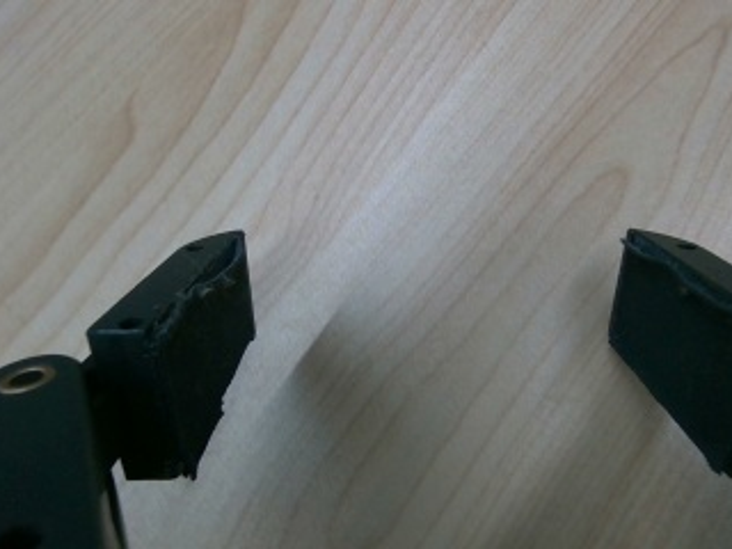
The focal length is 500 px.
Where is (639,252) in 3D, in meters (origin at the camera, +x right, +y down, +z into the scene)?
(0.046, -0.004, 0.081)

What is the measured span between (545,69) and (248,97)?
82 millimetres

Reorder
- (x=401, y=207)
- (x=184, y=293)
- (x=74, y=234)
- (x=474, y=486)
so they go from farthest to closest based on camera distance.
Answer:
(x=74, y=234) > (x=401, y=207) > (x=474, y=486) > (x=184, y=293)

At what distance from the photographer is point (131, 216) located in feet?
0.457

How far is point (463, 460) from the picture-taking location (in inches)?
3.85

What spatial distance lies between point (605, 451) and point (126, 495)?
0.333 ft

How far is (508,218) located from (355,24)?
7.7 cm

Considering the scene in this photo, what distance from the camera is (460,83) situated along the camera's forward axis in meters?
0.129

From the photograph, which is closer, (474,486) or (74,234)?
(474,486)

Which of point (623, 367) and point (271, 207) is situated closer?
point (623, 367)

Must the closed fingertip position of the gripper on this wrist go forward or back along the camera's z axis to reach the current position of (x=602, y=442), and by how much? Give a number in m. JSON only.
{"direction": "back", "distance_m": 0.018}

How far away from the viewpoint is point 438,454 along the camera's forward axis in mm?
99

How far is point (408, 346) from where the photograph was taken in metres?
0.108

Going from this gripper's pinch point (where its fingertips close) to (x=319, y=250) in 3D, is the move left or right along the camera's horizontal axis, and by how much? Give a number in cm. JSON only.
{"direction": "left", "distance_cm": 2.8}

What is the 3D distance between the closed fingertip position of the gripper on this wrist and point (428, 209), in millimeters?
20

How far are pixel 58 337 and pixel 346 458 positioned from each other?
0.082m

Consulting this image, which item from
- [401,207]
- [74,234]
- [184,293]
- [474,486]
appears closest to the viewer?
[184,293]

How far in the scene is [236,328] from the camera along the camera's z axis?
0.312ft

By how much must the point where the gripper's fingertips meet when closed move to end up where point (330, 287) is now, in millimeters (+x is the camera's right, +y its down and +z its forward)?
(-25, 1, 7)

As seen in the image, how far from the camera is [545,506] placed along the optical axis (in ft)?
0.301

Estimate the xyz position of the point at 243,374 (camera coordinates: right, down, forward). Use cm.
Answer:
(-2.8, 2.3, 11.6)

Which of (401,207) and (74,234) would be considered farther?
(74,234)

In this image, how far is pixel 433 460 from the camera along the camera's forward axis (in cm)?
9.9

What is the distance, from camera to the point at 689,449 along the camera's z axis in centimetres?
8.9

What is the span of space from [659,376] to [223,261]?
0.253 feet

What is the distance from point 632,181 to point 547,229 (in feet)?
0.074

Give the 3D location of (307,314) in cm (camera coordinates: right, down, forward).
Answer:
(-1.3, 0.9, 11.7)
